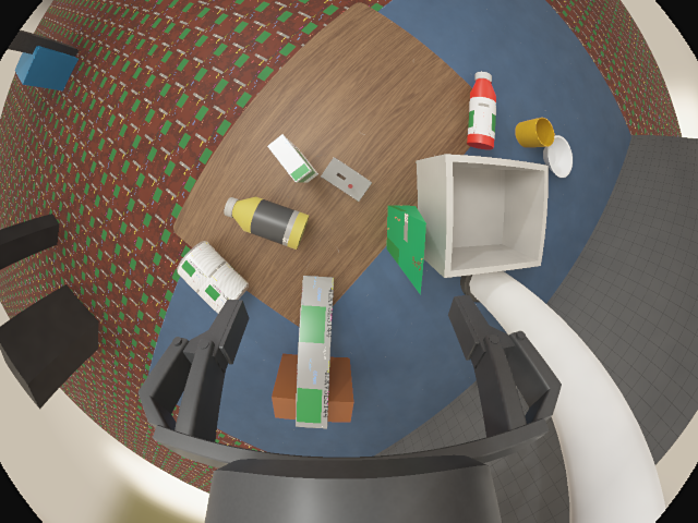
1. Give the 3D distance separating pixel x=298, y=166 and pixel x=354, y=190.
14 cm
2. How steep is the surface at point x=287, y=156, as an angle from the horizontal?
0 degrees
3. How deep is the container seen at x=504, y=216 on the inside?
10 cm
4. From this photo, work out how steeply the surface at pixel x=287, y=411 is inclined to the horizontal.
0 degrees
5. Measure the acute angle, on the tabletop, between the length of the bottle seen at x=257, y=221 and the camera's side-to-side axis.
22 degrees
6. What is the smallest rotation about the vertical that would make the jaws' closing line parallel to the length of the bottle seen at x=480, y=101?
83 degrees
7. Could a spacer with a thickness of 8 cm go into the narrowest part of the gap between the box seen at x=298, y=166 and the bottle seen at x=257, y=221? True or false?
false
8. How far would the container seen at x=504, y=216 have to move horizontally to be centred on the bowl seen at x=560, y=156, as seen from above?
25 cm
